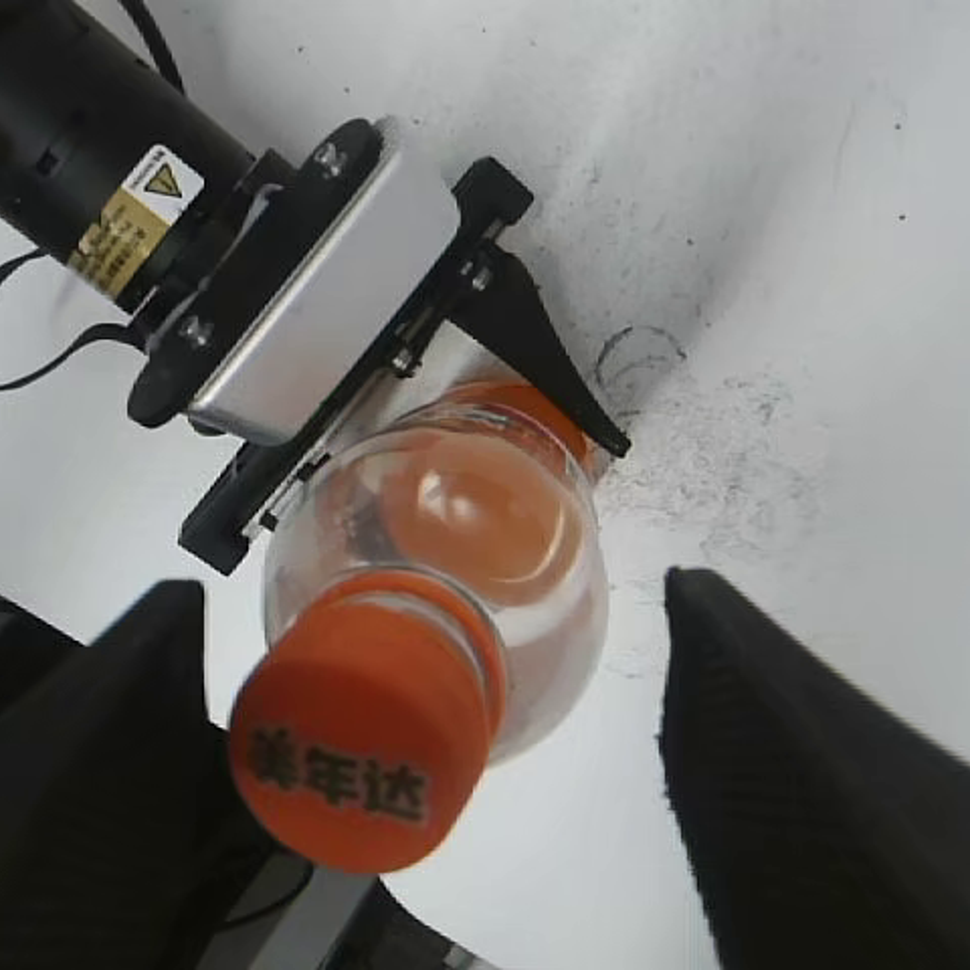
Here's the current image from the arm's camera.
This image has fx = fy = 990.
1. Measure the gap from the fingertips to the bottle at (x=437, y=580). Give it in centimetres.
0.9 centimetres.
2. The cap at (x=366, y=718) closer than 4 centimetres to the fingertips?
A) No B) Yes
B
